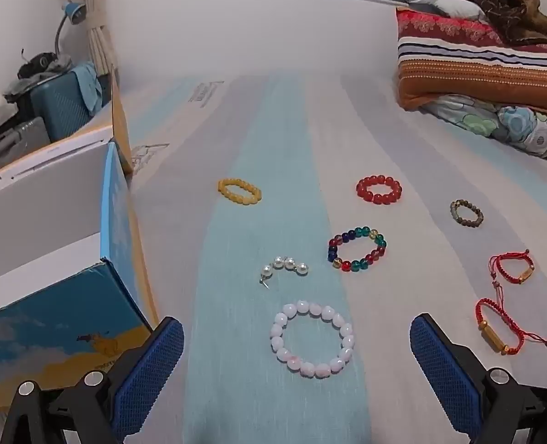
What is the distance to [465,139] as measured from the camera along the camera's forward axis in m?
0.65

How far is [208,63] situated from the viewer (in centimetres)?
111.4

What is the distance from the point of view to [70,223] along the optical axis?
313 millimetres

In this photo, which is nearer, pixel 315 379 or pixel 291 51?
pixel 315 379

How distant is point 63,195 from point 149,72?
1.13 m

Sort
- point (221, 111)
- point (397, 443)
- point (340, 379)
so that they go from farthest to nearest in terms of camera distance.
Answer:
1. point (221, 111)
2. point (340, 379)
3. point (397, 443)

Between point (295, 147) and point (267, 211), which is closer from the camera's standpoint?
point (267, 211)

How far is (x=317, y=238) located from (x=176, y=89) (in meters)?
1.00

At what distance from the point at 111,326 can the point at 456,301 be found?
307mm

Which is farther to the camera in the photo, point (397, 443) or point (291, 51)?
point (291, 51)

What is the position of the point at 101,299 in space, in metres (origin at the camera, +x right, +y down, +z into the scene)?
(-0.107, 0.045, 0.146)

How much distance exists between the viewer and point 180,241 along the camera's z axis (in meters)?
0.32

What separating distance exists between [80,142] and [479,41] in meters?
1.20

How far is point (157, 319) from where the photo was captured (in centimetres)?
23.9

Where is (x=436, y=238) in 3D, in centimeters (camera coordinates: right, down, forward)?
(20.2, 1.8, 30.7)

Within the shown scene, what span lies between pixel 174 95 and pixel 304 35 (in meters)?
0.60

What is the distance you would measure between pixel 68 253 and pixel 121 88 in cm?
121.8

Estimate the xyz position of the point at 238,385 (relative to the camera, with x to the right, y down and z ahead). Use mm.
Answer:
(-29, 125, 190)

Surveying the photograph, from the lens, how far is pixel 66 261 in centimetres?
29.7

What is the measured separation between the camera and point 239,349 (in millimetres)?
215

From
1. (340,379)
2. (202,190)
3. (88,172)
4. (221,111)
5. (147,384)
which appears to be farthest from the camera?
(221,111)

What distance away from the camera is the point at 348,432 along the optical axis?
0.15 m

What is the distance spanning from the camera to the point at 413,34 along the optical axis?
0.75m
